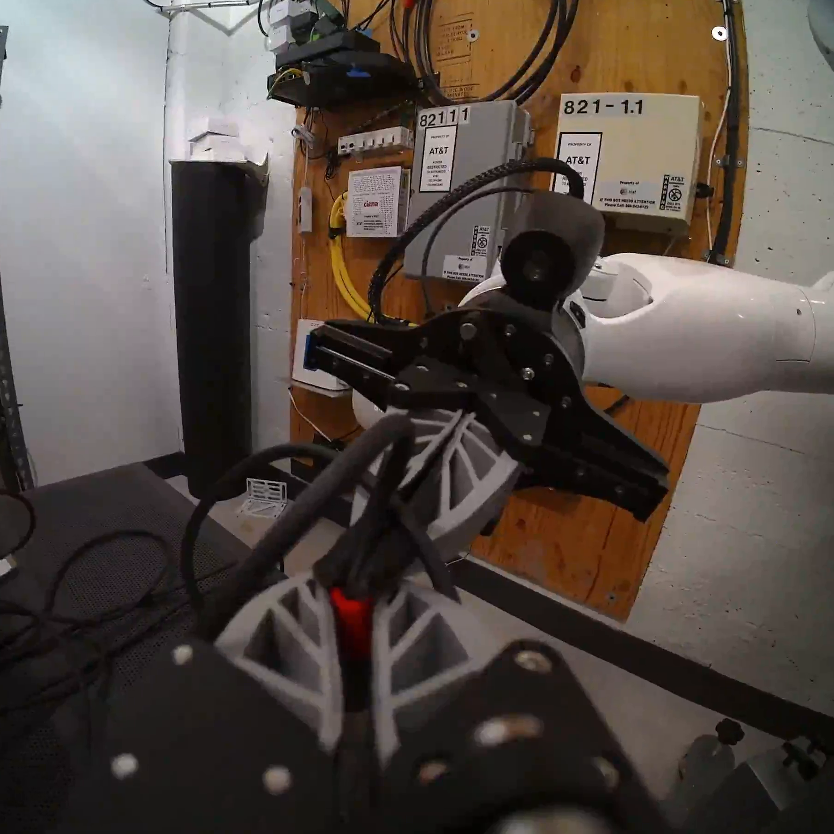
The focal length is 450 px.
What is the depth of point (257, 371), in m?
1.730
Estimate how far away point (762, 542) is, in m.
0.805
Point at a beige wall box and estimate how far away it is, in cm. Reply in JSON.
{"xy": [628, 160], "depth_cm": 68.7}
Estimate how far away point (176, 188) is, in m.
1.401
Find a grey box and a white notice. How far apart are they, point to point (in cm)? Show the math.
Grey box: at (492, 142), depth ≈ 81.6 cm
White notice: at (376, 202), depth ≈ 111.2 cm
Offset in the image plane ≈ 22.0 cm
Depth offset = 111.2 - 81.6 = 29.6 cm
Distance = √(offset in the image plane² + depth offset²) = √(22.0² + 29.6²) = 36.9 cm
